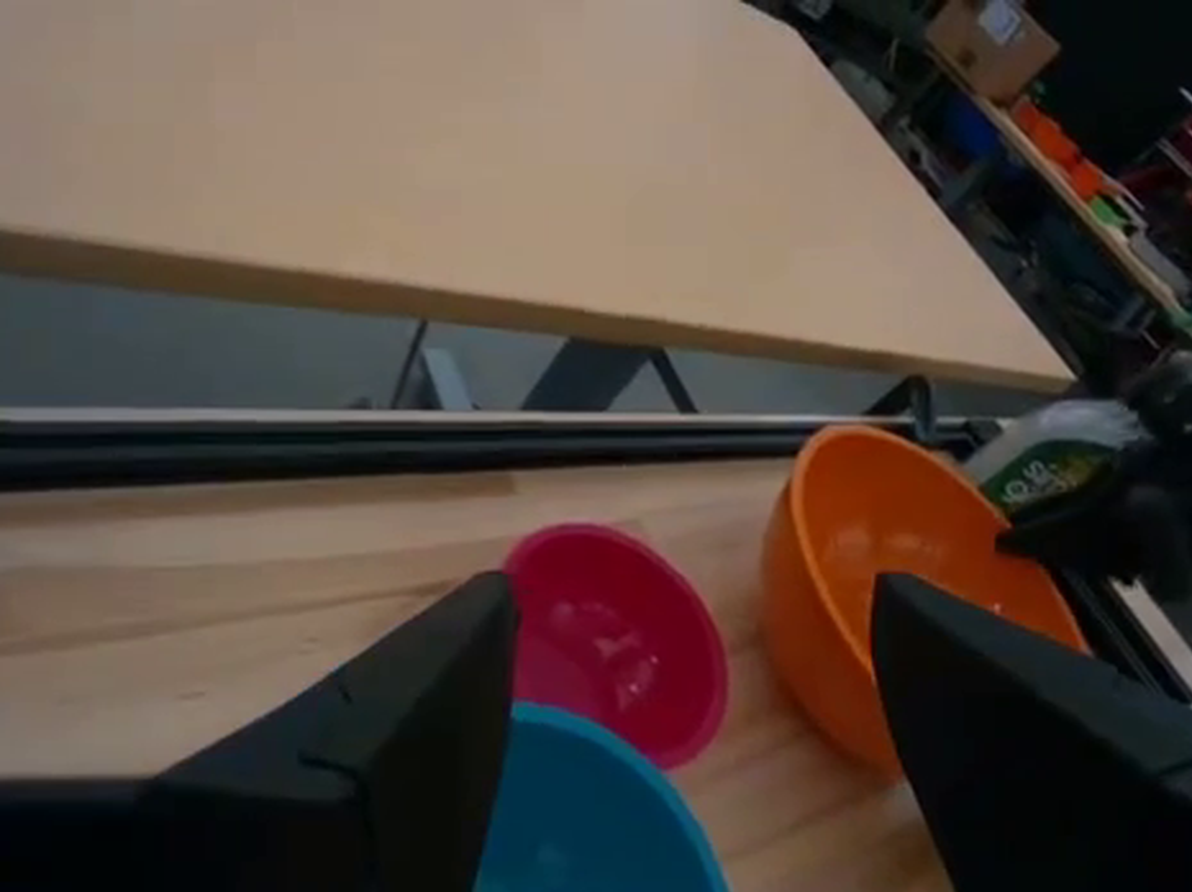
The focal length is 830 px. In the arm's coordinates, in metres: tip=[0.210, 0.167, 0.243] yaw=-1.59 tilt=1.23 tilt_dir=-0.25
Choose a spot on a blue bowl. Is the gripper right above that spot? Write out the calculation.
Blue bowl: pixel (601, 857)
Where the gripper would land: below the image
Error right in the image ≈ 0.108 m
Error up in the image ≈ 0.062 m
Image right, in the arm's axes = (cos(yaw), sin(yaw)) = (cos(-1.59), sin(-1.59)) = (-0.019, -1.000)
Image up, in the arm's axes = (-sin(yaw), cos(yaw)) = (1.000, -0.019)
Move = error right × image right + error up × image up = 0.108 × (-0.019, -1.000) + 0.062 × (1.000, -0.019) = (0.060, -0.109) m
New position = tip + move = (0.210, 0.167) + (0.060, -0.109) = (0.270, 0.058) m
Distance to move = √(0.060² + (-0.109)²) = 0.124 m
Lined up (within 0.02 m)? 0.124 ≥ 0.02, so no
